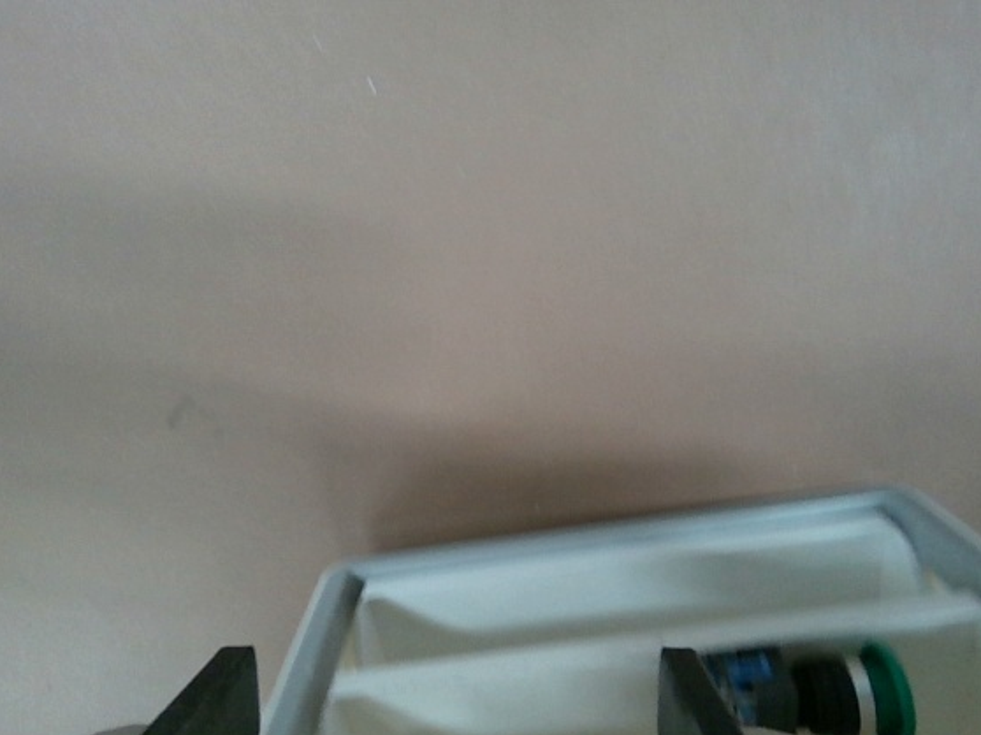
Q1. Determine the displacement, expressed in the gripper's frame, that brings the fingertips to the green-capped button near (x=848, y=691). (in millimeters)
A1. 131 mm right, 35 mm down, 68 mm forward

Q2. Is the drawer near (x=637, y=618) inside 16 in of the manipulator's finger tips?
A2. yes

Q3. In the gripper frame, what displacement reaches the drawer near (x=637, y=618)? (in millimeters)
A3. 75 mm right, 42 mm down, 157 mm forward

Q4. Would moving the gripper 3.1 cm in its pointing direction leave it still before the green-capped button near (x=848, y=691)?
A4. yes

